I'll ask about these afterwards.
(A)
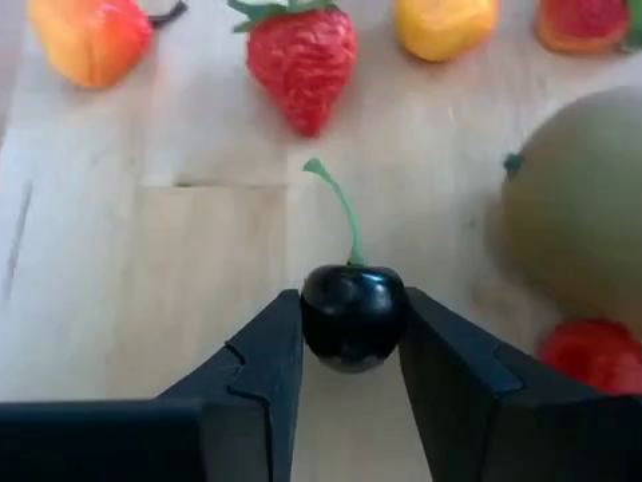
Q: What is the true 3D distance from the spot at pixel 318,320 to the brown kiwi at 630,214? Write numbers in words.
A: Seven centimetres.
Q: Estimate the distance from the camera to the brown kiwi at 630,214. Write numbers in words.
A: Eight centimetres.
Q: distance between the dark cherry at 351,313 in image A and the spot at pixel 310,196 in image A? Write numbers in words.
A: Five centimetres.
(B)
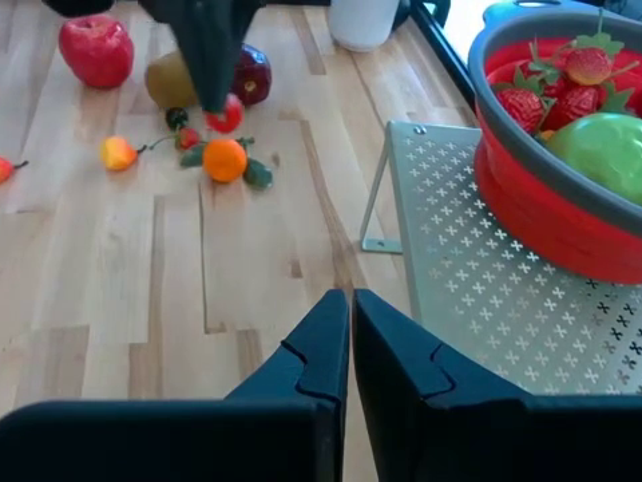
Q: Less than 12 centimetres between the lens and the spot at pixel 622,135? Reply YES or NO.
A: NO.
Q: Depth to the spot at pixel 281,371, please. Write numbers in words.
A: Seven centimetres.
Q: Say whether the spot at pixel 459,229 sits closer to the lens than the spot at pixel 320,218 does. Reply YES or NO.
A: YES.
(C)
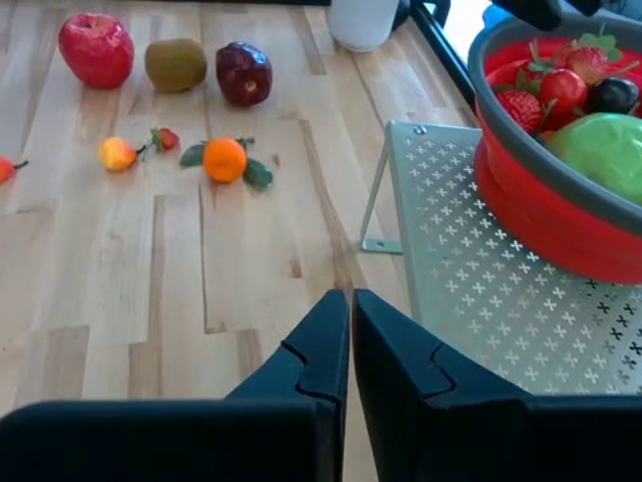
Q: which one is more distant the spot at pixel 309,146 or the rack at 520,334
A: The spot at pixel 309,146.
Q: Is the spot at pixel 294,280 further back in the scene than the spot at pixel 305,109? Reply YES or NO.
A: NO.
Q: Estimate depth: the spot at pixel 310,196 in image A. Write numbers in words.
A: Thirteen centimetres.
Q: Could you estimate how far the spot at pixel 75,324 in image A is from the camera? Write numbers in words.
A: Twelve centimetres.
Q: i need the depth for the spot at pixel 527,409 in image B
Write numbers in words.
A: Three centimetres.
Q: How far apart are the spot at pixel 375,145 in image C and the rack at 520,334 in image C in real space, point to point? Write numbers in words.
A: Thirty-three centimetres.
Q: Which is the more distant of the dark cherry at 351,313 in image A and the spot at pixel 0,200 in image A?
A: The spot at pixel 0,200 in image A.
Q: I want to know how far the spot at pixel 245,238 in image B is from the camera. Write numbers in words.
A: Forty-one centimetres.
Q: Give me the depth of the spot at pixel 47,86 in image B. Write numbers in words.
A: Fifty-one centimetres.
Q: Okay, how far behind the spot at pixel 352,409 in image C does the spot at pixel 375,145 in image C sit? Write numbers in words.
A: Nineteen centimetres.
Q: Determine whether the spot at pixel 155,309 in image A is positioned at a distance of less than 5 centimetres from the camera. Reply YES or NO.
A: NO.
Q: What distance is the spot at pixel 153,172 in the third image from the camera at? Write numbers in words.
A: Forty-four centimetres.
